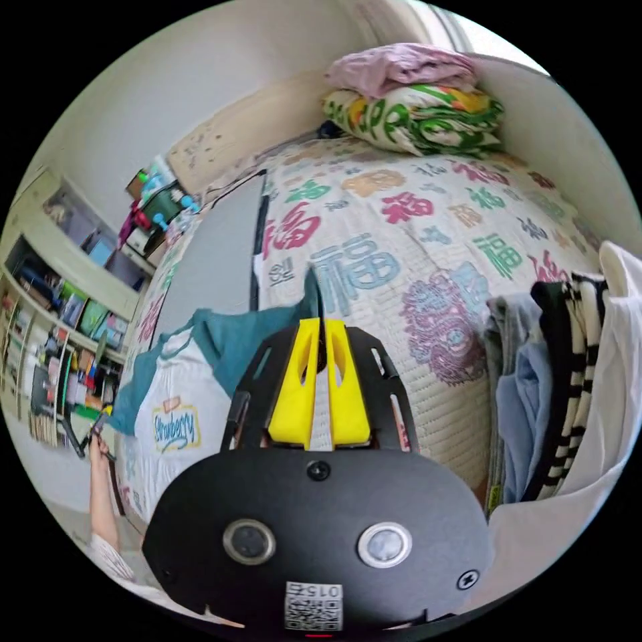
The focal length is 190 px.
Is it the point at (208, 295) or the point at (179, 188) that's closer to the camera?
point at (208, 295)
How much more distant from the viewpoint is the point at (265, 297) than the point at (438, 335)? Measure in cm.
24.8
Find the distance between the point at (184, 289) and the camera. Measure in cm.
95.2
